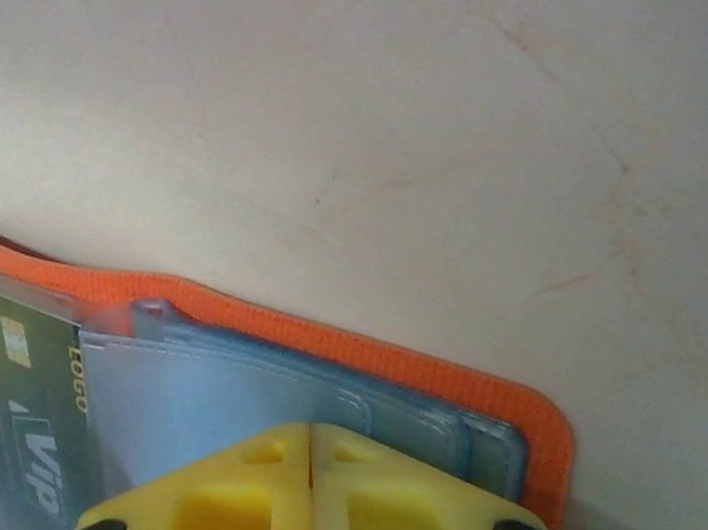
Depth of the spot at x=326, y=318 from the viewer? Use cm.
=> approx. 9 centimetres
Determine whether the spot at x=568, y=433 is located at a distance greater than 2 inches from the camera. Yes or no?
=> yes
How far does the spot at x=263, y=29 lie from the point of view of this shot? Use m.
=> approx. 0.08 metres
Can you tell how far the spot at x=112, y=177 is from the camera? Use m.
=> approx. 0.11 metres
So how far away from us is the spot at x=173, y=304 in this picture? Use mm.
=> approx. 110 millimetres
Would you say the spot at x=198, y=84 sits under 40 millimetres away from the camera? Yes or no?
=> no
